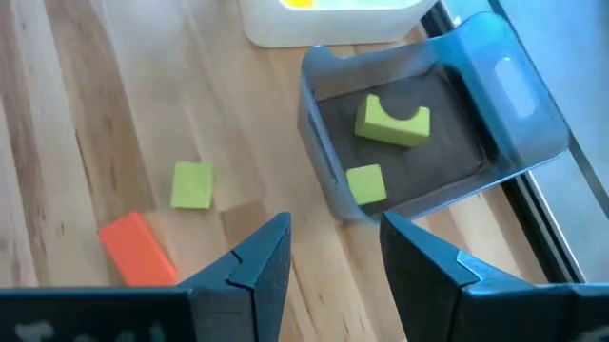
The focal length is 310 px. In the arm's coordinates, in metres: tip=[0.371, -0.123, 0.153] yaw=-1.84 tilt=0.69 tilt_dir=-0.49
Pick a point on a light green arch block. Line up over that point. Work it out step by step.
Light green arch block: pixel (392, 120)
Spot straight below the gripper: (289, 251)
Gap right in the picture ≈ 0.085 m
Gap up in the picture ≈ 0.114 m
Picture right, in the arm's axes = (cos(yaw), sin(yaw)) = (cos(-1.84), sin(-1.84)) = (-0.266, -0.964)
Picture up, in the arm's axes = (-sin(yaw), cos(yaw)) = (0.964, -0.266)
Move = gap right × picture right + gap up × picture up = 0.085 × (-0.266, -0.964) + 0.114 × (0.964, -0.266) = (0.087, -0.112) m
Goal = tip + move = (0.371, -0.123) + (0.087, -0.112) = (0.458, -0.235) m
Distance to move = √(0.087² + (-0.112)²) = 0.142 m
Lined up to begin with (within 0.02 m)? 0.142 ≥ 0.02, so no
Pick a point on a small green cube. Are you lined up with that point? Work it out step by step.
Small green cube: pixel (365, 183)
Spot straight below the gripper: (289, 251)
Gap right in the picture ≈ 0.058 m
Gap up in the picture ≈ 0.053 m
Picture right, in the arm's axes = (cos(yaw), sin(yaw)) = (cos(-1.84), sin(-1.84)) = (-0.266, -0.964)
Picture up, in the arm's axes = (-sin(yaw), cos(yaw)) = (0.964, -0.266)
Move = gap right × picture right + gap up × picture up = 0.058 × (-0.266, -0.964) + 0.053 × (0.964, -0.266) = (0.036, -0.070) m
Goal = tip + move = (0.371, -0.123) + (0.036, -0.070) = (0.407, -0.193) m
Distance to move = √(0.036² + (-0.070)²) = 0.079 m
Lined up (within 0.02 m)? 0.079 ≥ 0.02, so no
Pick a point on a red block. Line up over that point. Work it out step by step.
Red block: pixel (138, 249)
Spot straight below the gripper: (289, 251)
Gap right in the picture ≈ -0.113 m
Gap up in the picture ≈ -0.001 m
Picture right, in the arm's axes = (cos(yaw), sin(yaw)) = (cos(-1.84), sin(-1.84)) = (-0.266, -0.964)
Picture up, in the arm's axes = (-sin(yaw), cos(yaw)) = (0.964, -0.266)
Move = gap right × picture right + gap up × picture up = -0.113 × (-0.266, -0.964) + (-0.001) × (0.964, -0.266) = (0.029, 0.109) m
Goal = tip + move = (0.371, -0.123) + (0.029, 0.109) = (0.400, -0.014) m
Distance to move = √(0.029² + 0.109²) = 0.113 m
Lined up to begin with (within 0.02 m)? 0.113 ≥ 0.02, so no
